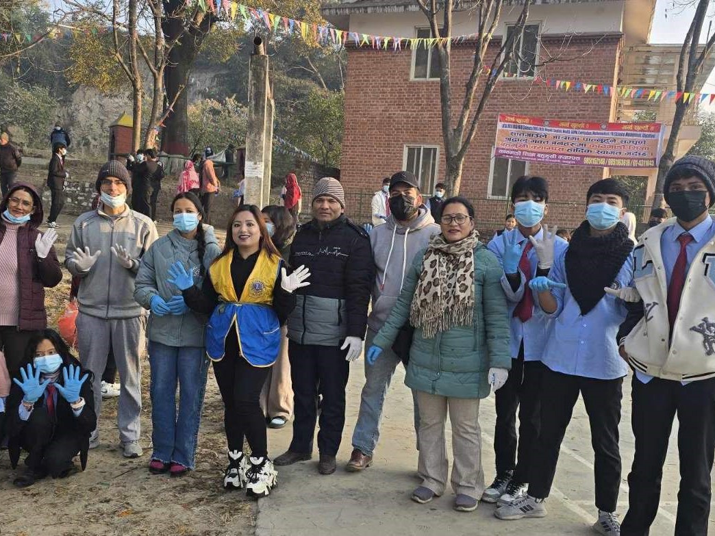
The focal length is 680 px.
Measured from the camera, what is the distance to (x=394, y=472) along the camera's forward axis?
14.1 ft

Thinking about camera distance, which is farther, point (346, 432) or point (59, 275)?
point (346, 432)

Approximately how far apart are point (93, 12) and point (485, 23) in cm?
676

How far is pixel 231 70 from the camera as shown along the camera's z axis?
122 ft

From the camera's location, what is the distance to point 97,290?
4.21 metres

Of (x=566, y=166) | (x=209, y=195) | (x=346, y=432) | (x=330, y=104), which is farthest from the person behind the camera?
(x=330, y=104)

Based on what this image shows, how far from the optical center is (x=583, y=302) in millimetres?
3584

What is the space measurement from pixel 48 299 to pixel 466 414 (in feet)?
22.7

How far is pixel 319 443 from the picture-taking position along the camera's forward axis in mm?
4277

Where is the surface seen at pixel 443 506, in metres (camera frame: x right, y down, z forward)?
(0.47, 1.32, 3.82)

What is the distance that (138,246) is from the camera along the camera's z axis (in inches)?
172

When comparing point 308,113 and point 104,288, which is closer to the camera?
point 104,288

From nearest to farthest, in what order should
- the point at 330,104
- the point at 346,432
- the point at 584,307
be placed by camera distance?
the point at 584,307 → the point at 346,432 → the point at 330,104

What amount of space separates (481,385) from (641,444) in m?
0.82

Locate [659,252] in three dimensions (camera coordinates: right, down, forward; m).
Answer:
(1.38, -0.07, 3.24)

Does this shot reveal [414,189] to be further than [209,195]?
No

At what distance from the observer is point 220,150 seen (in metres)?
27.5

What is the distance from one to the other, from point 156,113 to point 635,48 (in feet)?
42.9

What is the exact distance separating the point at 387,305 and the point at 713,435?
188 centimetres

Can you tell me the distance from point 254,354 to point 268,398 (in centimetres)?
161

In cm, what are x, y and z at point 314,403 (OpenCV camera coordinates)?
(-28, 87, 435)

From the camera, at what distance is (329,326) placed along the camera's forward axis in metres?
4.15

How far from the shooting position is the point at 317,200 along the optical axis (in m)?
4.28
